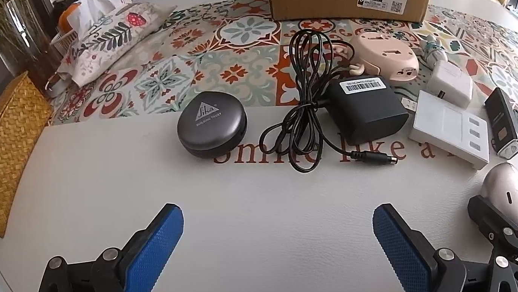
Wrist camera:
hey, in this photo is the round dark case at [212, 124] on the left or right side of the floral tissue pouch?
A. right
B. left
A

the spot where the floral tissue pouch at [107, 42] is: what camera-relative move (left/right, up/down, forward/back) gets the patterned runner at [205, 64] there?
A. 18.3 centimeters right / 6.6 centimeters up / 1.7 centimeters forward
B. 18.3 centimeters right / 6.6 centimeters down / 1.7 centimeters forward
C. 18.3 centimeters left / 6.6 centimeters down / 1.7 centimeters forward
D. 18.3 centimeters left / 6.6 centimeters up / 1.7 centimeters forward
D

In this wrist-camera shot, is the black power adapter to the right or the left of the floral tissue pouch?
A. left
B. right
B

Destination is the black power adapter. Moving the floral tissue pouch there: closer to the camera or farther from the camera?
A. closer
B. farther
A

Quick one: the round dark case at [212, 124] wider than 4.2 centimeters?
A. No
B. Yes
B

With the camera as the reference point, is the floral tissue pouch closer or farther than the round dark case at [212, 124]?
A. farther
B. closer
A

